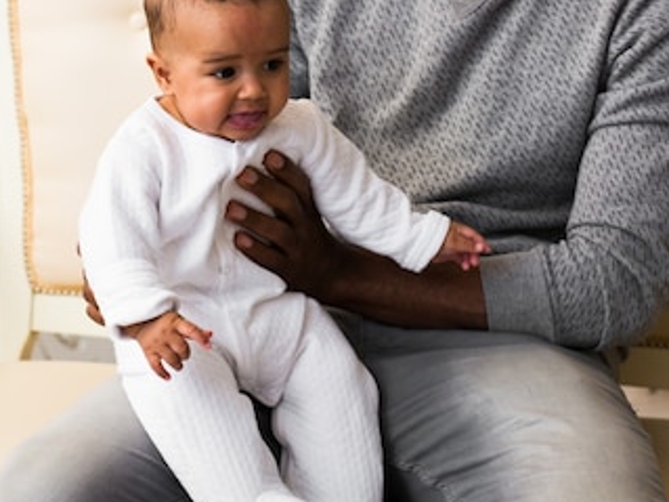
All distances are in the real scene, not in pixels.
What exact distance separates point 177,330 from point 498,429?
0.31m

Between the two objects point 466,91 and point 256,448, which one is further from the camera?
point 466,91

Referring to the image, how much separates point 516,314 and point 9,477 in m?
0.50

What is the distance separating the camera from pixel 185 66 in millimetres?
1300

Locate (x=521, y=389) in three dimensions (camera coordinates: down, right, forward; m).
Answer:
(0.12, 0.16, 1.42)

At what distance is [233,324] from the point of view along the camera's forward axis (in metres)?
1.38

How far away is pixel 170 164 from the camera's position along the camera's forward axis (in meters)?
1.36

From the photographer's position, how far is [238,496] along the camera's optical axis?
1305mm

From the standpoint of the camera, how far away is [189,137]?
53.8 inches

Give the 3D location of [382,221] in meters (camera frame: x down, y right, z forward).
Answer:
(-0.03, 0.04, 1.43)

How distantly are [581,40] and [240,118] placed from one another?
0.41m

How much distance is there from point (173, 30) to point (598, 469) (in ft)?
1.63

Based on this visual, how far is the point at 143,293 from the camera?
1.28 metres

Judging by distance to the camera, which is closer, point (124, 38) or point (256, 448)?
point (256, 448)

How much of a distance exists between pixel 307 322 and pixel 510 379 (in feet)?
0.62

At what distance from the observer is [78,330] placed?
1853mm

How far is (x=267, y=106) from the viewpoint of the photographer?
4.36ft

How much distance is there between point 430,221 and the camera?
1.42 metres

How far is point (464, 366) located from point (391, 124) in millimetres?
282

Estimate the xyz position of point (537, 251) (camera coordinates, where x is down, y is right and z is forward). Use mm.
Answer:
(0, 193, 1528)
